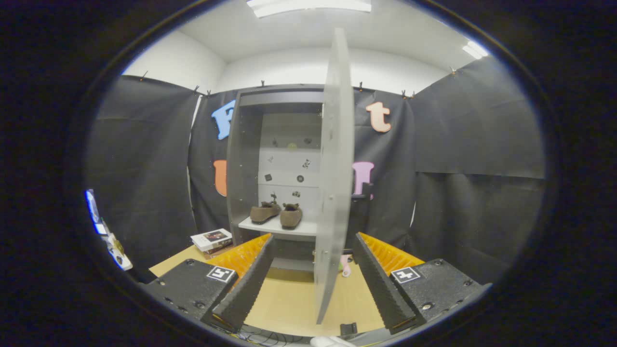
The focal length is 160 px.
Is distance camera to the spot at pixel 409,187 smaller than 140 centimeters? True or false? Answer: True
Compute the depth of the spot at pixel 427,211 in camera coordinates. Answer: It's roughly 87.4 centimeters from the lens.
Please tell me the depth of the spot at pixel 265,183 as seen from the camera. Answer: The spot at pixel 265,183 sits about 81.4 centimeters away.
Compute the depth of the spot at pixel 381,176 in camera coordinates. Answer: Estimated at 106.1 centimeters.
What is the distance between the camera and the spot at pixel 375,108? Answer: It's roughly 104.3 centimeters from the lens.
